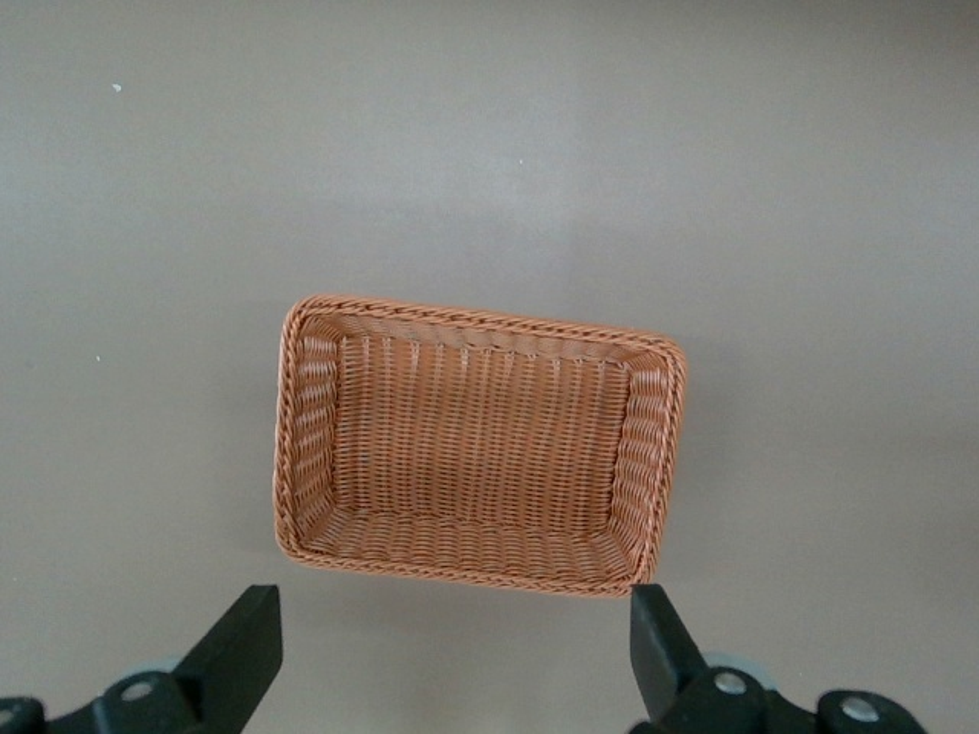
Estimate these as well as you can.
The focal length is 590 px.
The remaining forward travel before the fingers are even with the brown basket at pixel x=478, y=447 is 40.6 cm.
